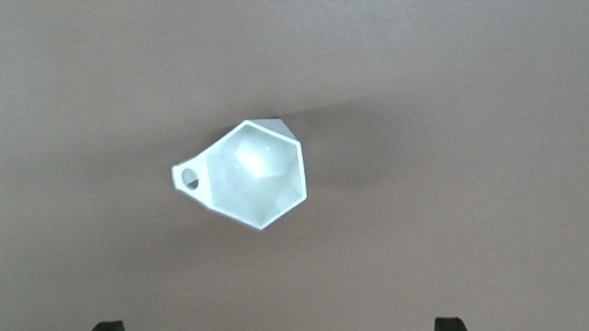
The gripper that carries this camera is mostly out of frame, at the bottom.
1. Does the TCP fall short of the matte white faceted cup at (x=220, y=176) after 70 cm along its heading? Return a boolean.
False
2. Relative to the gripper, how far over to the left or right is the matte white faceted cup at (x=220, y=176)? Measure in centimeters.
From here, 6.7 cm to the left.
